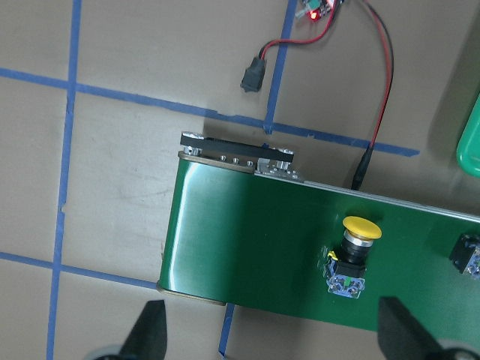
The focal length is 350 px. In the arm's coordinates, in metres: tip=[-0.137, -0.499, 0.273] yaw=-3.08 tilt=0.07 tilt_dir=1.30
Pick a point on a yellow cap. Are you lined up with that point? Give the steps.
Yellow cap: at (362, 228)
Where the gripper would land: (259, 202)
Error right in the picture ≈ 0.102 m
Error up in the picture ≈ -0.025 m
Picture right, in the arm's axes = (cos(yaw), sin(yaw)) = (cos(-3.08), sin(-3.08)) = (-0.998, -0.062)
Picture up, in the arm's axes = (-sin(yaw), cos(yaw)) = (0.062, -0.998)
Move = error right × picture right + error up × picture up = 0.102 × (-0.998, -0.062) + (-0.025) × (0.062, -0.998) = (-0.103, 0.019) m
Goal = tip + move = (-0.137, -0.499) + (-0.103, 0.019) = (-0.240, -0.480) m
Length of the move = √((-0.103)² + 0.019²) = 0.105 m
Lined up (within 0.02 m)? 0.105 ≥ 0.02, so no
